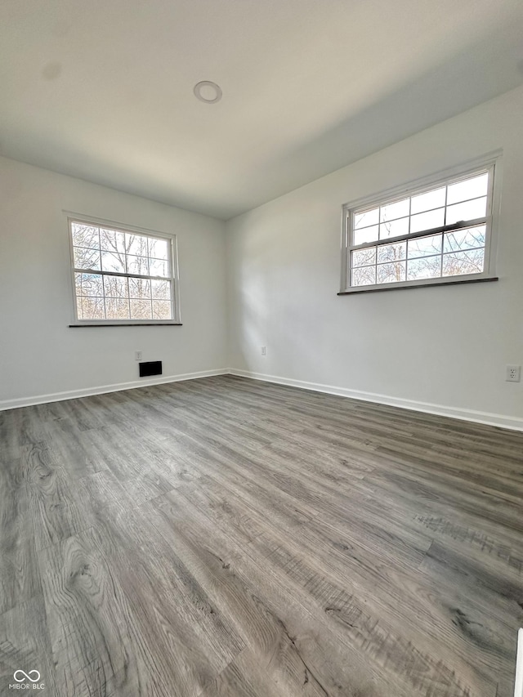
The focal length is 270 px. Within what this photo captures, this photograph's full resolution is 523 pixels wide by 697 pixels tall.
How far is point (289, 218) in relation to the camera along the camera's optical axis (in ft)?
12.0

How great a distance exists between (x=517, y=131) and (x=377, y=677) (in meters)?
3.30

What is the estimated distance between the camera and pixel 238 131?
7.97 feet

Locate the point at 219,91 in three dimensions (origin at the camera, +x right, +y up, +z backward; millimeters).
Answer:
(-318, 1939, -2010)

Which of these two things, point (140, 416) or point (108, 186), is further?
point (108, 186)

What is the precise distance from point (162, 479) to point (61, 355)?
2577mm

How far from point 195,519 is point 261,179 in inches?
140

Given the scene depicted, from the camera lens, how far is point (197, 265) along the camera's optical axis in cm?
437

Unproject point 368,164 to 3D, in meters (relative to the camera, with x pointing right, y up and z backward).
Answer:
(1.14, 1.97, -2.84)

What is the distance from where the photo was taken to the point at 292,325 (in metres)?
3.72

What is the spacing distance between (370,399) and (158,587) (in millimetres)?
2648

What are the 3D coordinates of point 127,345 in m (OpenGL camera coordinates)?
(-1.88, 0.05, -3.72)

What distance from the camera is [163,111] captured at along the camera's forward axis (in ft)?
7.19

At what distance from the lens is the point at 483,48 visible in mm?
1720

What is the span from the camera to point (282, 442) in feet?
6.53

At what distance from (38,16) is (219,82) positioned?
3.46 ft

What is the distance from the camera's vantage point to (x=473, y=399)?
92.1 inches

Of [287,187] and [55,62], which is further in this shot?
[287,187]

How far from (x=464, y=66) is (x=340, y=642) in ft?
10.5

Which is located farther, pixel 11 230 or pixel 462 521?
pixel 11 230

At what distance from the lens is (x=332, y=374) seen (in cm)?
334

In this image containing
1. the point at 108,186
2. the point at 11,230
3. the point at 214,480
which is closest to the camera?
the point at 214,480

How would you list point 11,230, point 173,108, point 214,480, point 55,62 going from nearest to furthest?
point 214,480 → point 55,62 → point 173,108 → point 11,230
